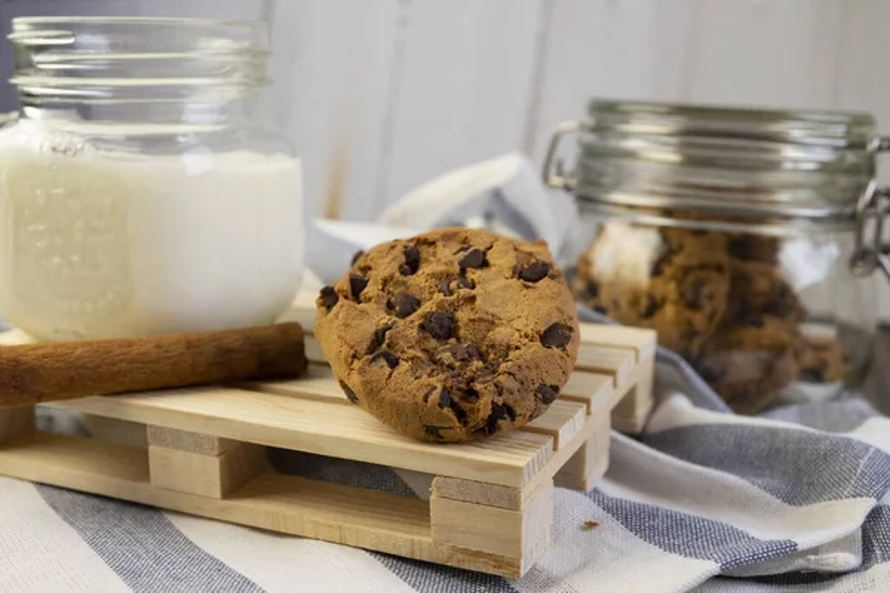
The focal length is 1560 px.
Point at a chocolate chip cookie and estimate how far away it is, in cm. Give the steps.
Position in the image: (451, 332)
Endpoints: (315, 332), (576, 332)
Apparent span = 576 - 315 = 261 px
Real span ≈ 6.1 cm
Depth = focal length * real span / apparent span = 1560 * 6.1 / 261 = 36.5 cm
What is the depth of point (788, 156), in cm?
46.9
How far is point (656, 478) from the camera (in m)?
0.422
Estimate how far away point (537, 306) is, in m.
0.368
